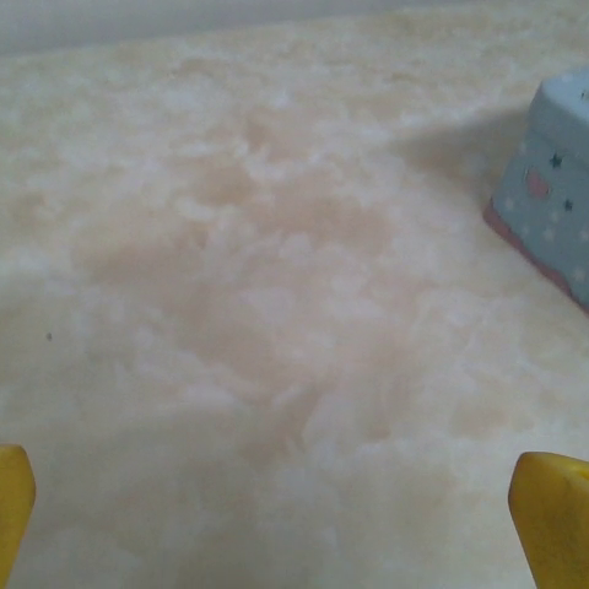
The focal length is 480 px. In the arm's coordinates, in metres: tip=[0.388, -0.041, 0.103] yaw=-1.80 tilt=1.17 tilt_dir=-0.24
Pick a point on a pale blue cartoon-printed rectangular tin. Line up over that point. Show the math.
Pale blue cartoon-printed rectangular tin: at (578, 203)
Spot straight below the gripper: (262, 573)
Offset right in the image: about 0.136 m
Offset up in the image: about 0.135 m
Image right, in the arm's axes = (cos(yaw), sin(yaw)) = (cos(-1.80), sin(-1.80)) = (-0.227, -0.974)
Image up, in the arm's axes = (-sin(yaw), cos(yaw)) = (0.974, -0.227)
Move = offset right * image right + offset up * image up = 0.136 * (-0.227, -0.974) + 0.135 * (0.974, -0.227) = (0.101, -0.163) m
Target = tip + move = (0.388, -0.041) + (0.101, -0.163) = (0.489, -0.204) m
Distance to move = sqrt(0.101^2 + (-0.163)^2) = 0.192 m
Lined up before moving (within 0.02 m)? 0.192 >= 0.02, so no
